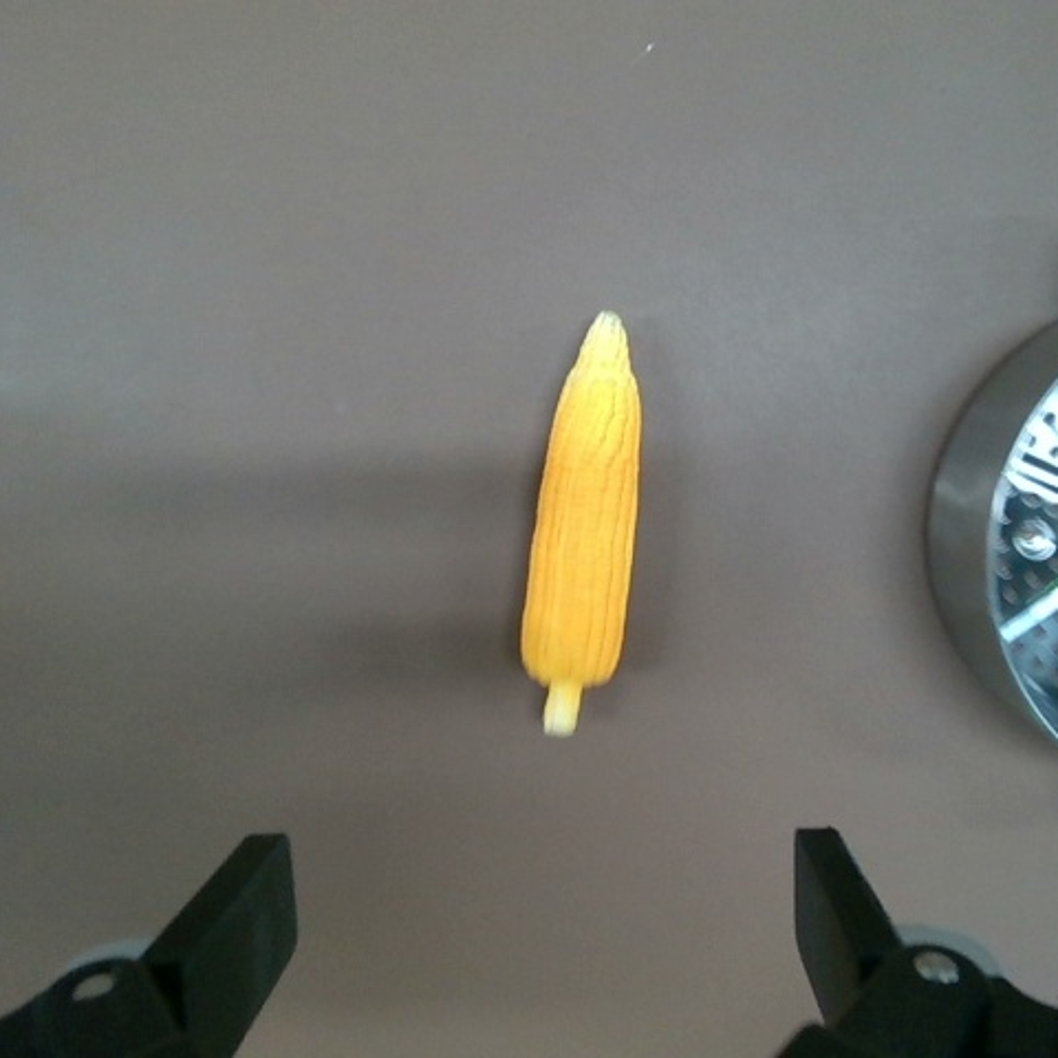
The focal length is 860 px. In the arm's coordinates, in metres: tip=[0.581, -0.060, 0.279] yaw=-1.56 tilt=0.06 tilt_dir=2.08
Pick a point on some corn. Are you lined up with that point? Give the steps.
Corn: pixel (585, 527)
Going straight down, the gripper lands at: (601, 584)
Offset right in the picture: about -0.008 m
Offset up in the picture: about 0.027 m
Picture right, in the arm's axes = (cos(yaw), sin(yaw)) = (cos(-1.56), sin(-1.56)) = (0.011, -1.000)
Picture up, in the arm's axes = (-sin(yaw), cos(yaw)) = (1.000, 0.011)
Move = offset right * picture right + offset up * picture up = -0.008 * (0.011, -1.000) + 0.027 * (1.000, 0.011) = (0.027, 0.008) m
New position = tip + move = (0.581, -0.060) + (0.027, 0.008) = (0.608, -0.052) m
Distance to move = sqrt(0.027^2 + 0.008^2) = 0.028 m
Lined up (within 0.02 m)? 0.028 >= 0.02, so no
